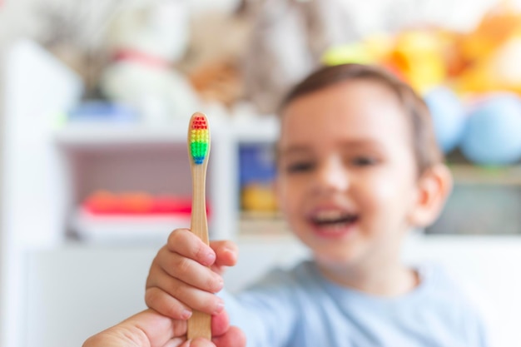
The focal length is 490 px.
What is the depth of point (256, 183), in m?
0.974
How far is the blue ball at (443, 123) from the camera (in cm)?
85.5
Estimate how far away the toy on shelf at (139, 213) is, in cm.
91.4
